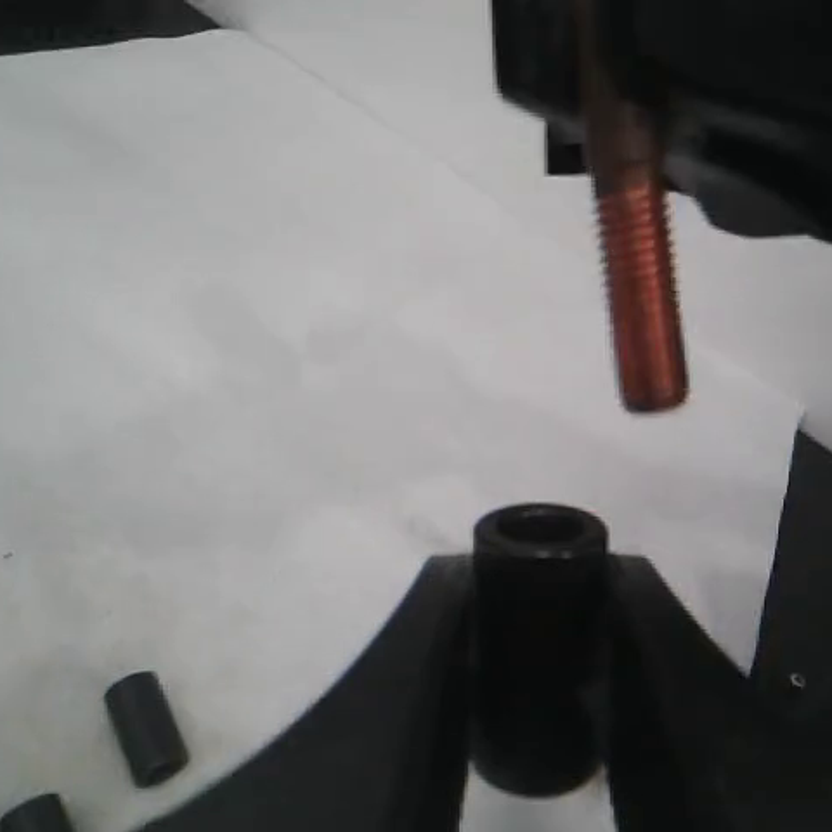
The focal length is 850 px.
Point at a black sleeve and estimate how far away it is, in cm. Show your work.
Position in the image: (539, 666)
Opposite edges: (537, 796), (542, 505)
Apparent size = sqrt((542 - 537)**2 + (796 - 505)**2) = 291 px
Actual size ~ 3.6 cm
Distance = focal length * actual size / apparent size = 850 * 3.6 / 291 = 10.5 cm
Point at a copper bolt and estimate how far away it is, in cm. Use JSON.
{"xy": [643, 295], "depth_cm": 9.9}
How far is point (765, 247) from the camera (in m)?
0.647
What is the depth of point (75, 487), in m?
0.367
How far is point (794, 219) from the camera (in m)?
0.144
